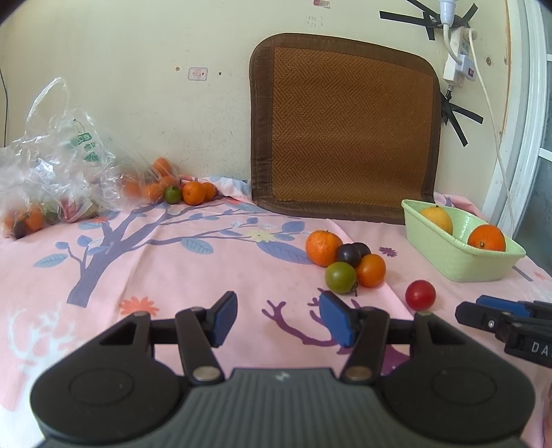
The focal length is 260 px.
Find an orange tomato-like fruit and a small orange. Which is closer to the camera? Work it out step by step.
Orange tomato-like fruit: pixel (323, 243), depth ≈ 24.8 cm
Small orange: pixel (194, 192), depth ≈ 37.1 cm
Comparison: 24.8 < 37.1
Closer to the camera: orange tomato-like fruit
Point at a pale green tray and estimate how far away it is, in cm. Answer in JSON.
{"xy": [464, 263], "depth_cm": 23.5}
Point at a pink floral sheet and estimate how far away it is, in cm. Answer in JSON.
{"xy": [69, 280], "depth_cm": 17.4}
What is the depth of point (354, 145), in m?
0.430
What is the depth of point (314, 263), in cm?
26.2
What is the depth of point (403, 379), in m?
0.051
